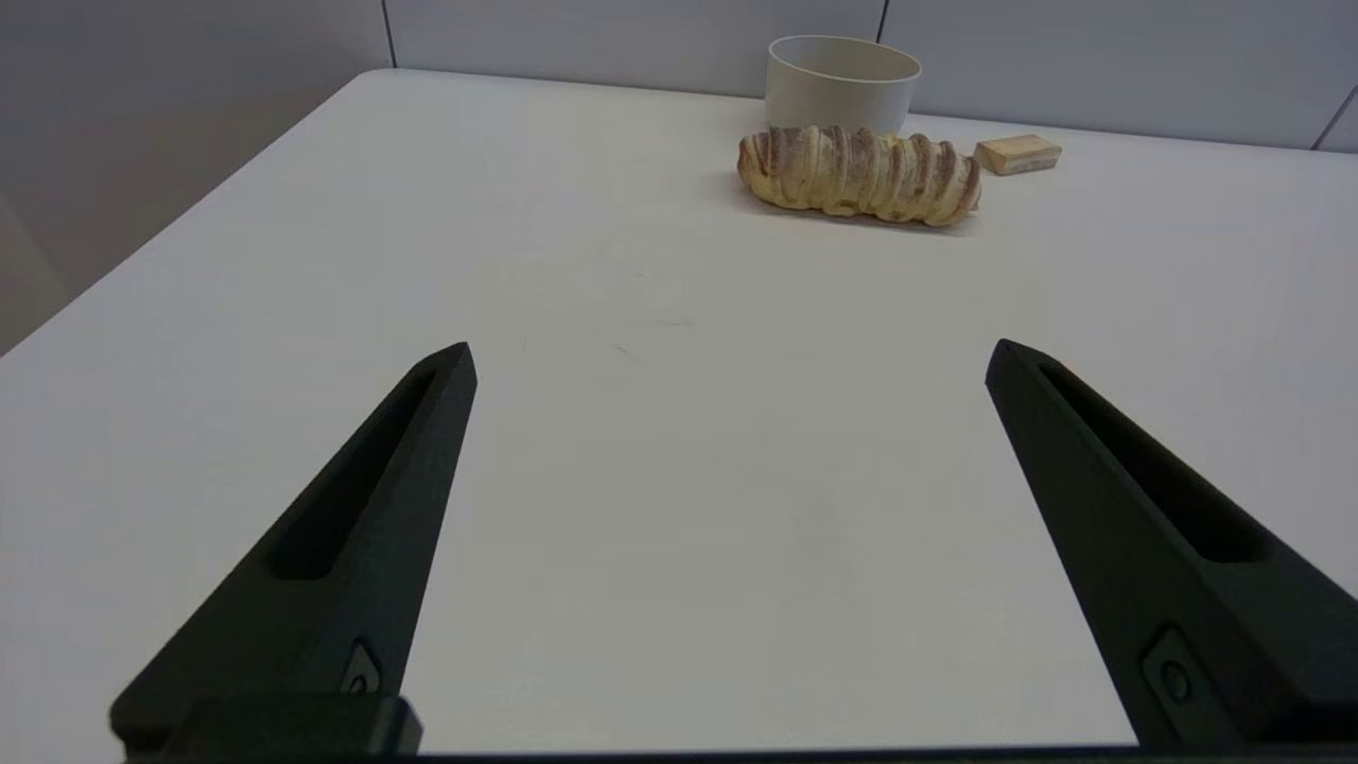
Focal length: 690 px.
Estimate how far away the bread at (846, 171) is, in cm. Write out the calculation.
Actual span ≈ 14.7 cm
Opposite edges: (739, 160), (979, 185)
Apparent span = √((979 − 739)² + (185 − 160)²) = 241 px
Distance from the camera = focal length × actual span ÷ apparent span = 690 × 14.7 ÷ 241 = 42.1 cm
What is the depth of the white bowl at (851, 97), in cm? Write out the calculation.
Actual span ≈ 10.3 cm
Opposite edges: (766, 79), (913, 88)
Apparent span = √((913 − 766)² + (88 − 79)²) = 147 px
Distance from the camera = focal length × actual span ÷ apparent span = 690 × 10.3 ÷ 147 = 48.3 cm
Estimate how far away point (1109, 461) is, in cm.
9.0
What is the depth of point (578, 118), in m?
0.522
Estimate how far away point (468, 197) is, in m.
0.412
